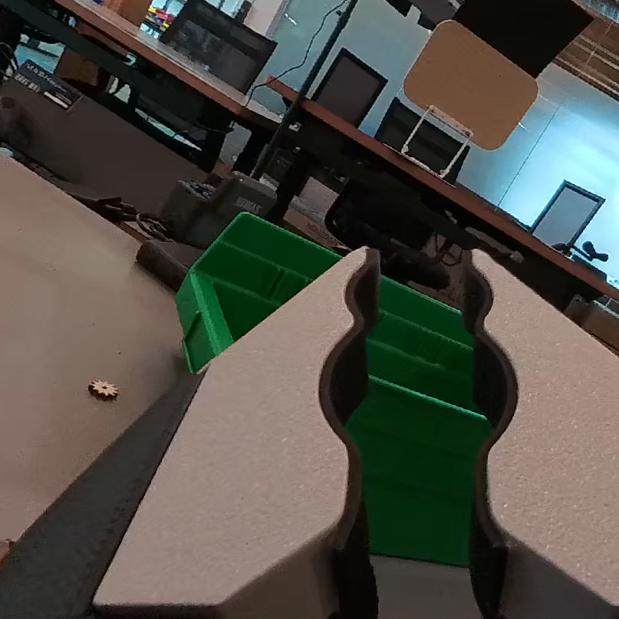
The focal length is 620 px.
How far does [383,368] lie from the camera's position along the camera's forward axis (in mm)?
514

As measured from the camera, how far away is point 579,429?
8.0 cm

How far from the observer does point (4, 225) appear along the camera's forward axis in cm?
49.3

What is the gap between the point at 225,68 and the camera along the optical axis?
9.035 feet

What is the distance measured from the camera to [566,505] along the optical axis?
70 mm

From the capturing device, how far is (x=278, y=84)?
5.972 ft

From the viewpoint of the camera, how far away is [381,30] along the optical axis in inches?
155.71

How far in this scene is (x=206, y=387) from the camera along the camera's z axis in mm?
98
